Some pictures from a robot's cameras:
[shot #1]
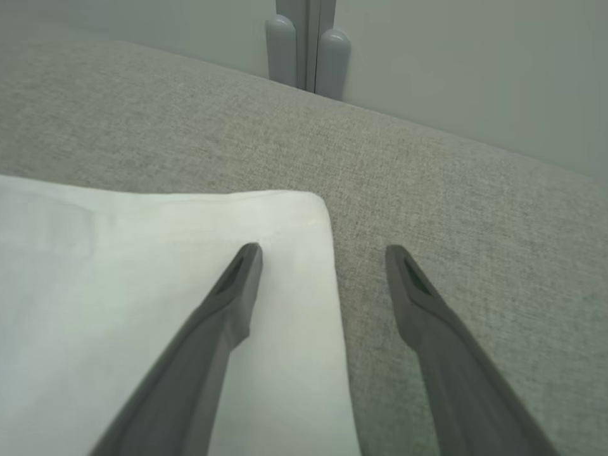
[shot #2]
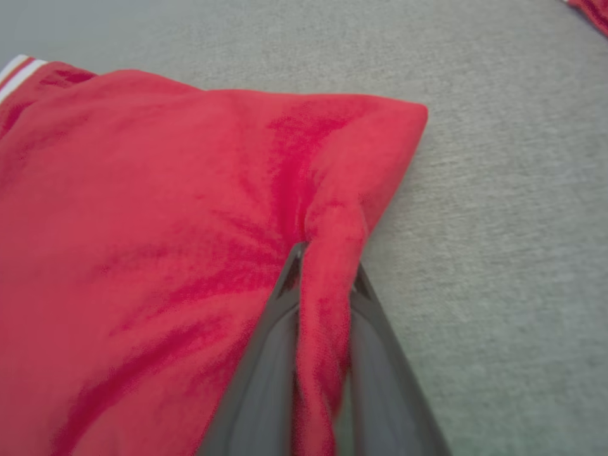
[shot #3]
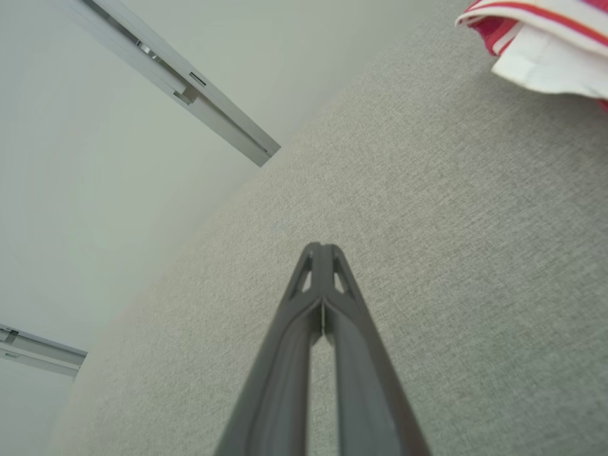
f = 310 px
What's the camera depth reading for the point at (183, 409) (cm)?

26.1

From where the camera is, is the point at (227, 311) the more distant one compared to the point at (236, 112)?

no

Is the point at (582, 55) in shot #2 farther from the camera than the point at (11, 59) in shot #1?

no

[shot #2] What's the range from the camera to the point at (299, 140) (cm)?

11.6

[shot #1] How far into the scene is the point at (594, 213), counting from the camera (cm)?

14.0

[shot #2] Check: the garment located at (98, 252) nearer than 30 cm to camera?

yes

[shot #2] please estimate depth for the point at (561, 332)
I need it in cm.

8.1

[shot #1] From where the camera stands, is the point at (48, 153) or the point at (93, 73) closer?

point at (48, 153)

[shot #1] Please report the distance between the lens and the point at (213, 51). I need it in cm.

42.1

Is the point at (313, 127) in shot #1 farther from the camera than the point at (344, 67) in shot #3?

no

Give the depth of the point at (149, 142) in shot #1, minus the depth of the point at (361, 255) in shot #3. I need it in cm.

-5.3

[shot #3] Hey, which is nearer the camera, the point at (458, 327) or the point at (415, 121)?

point at (458, 327)

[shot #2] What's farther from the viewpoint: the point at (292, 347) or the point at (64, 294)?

point at (64, 294)

